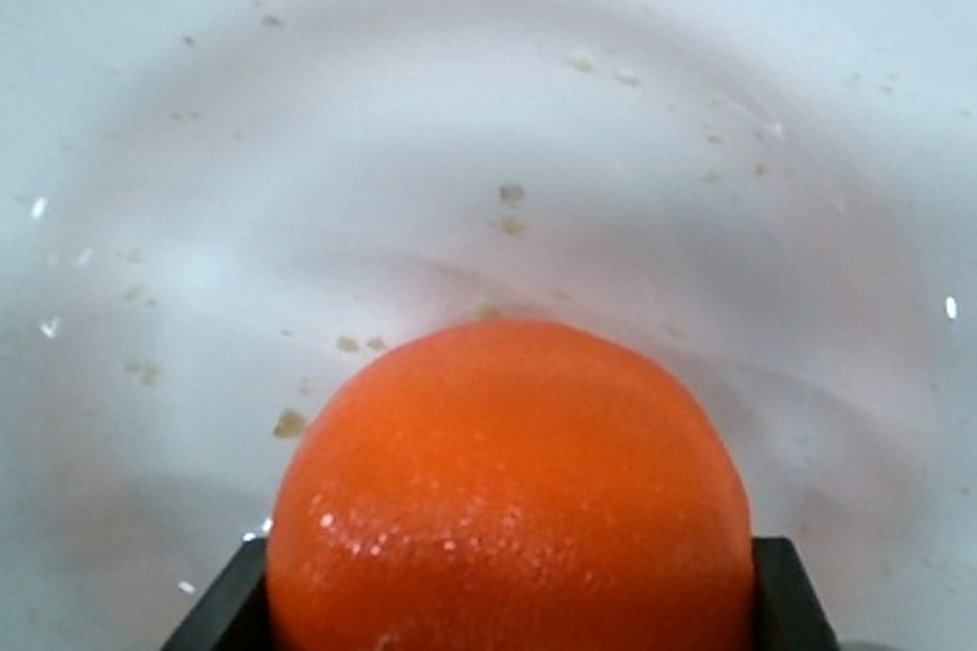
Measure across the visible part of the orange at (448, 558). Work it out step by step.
Actual span ≈ 6.6 cm
Edges: (269, 558), (750, 558)
Apparent span = 750 - 269 = 481 px
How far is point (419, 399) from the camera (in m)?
0.13
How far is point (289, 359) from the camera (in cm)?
18.3
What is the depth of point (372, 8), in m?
0.16
